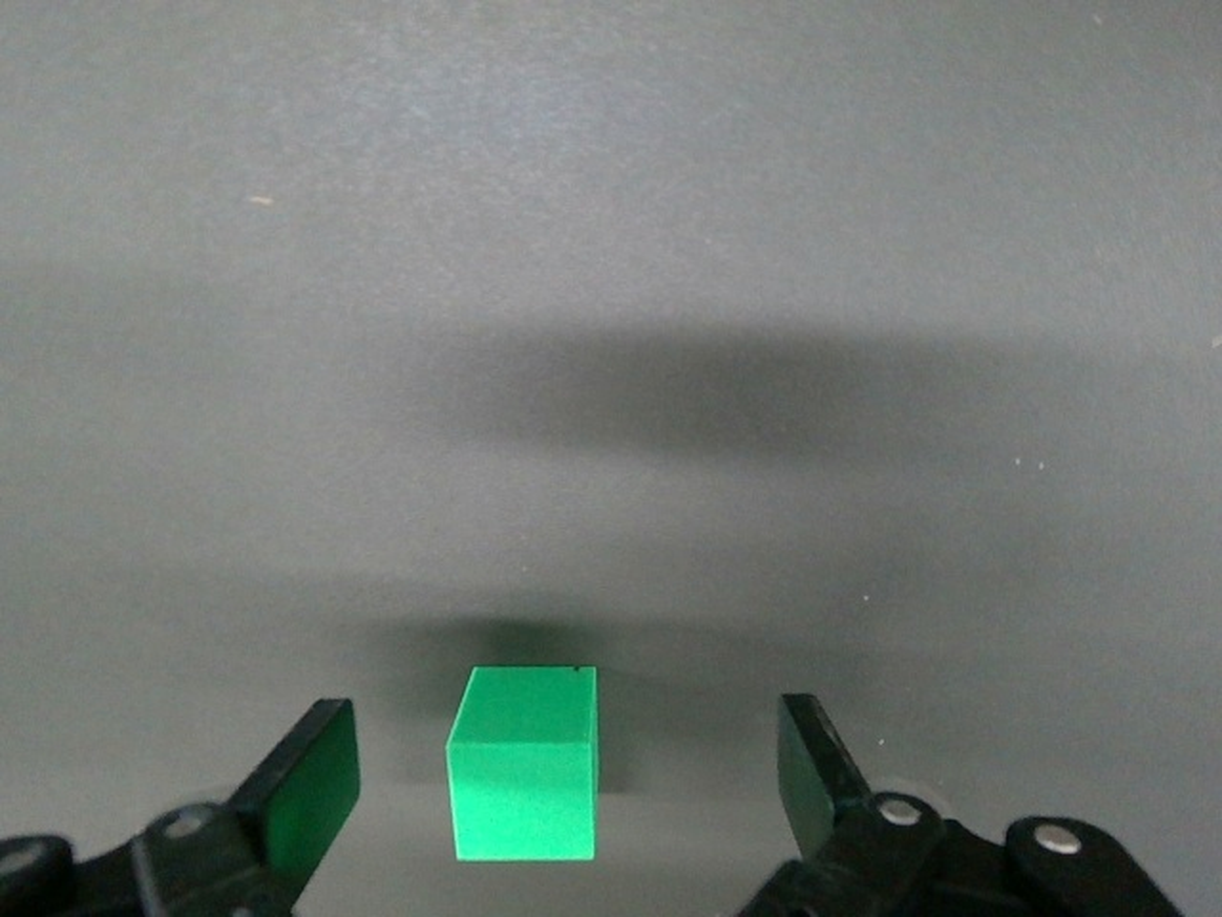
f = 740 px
In this image, is the green cube narrower than 2cm?
Answer:
No.
distance from camera to the green cube?
Answer:
It's roughly 17.3cm from the lens.
